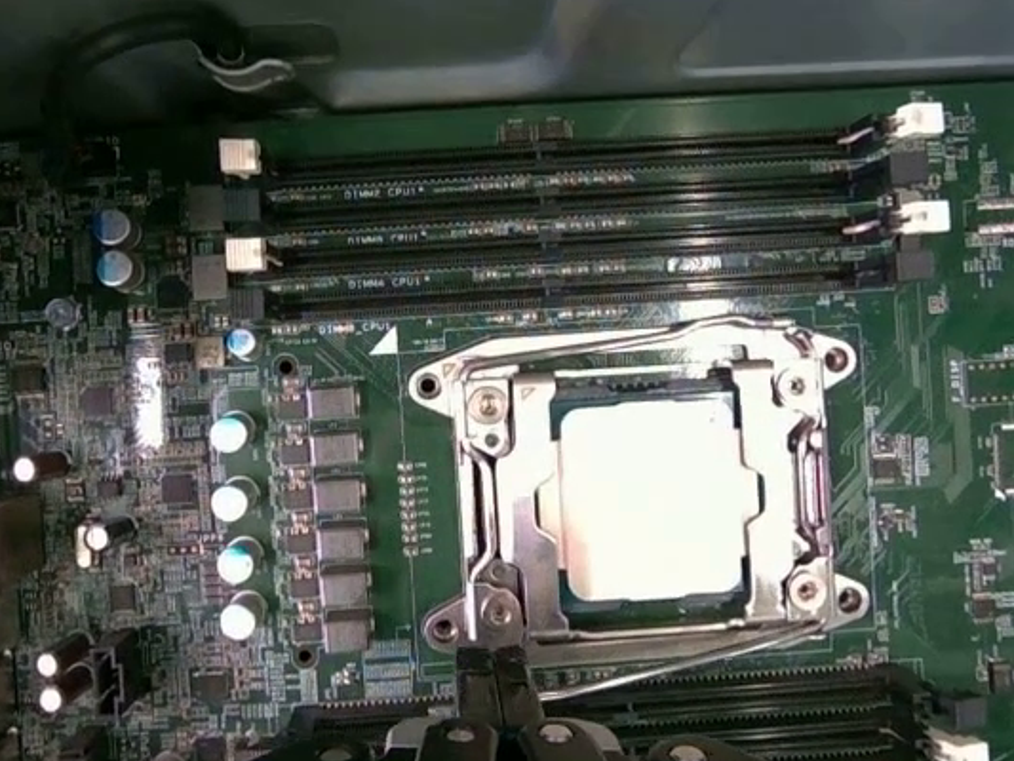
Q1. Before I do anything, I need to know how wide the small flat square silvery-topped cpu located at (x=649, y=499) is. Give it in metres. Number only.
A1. 0.045

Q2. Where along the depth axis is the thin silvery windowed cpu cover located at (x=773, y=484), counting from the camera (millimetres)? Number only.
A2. 166

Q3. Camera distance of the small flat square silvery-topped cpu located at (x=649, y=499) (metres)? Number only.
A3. 0.164

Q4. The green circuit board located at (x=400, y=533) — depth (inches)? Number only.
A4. 6.7

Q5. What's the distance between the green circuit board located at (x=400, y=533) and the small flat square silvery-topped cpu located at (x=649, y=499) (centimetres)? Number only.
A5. 5.6

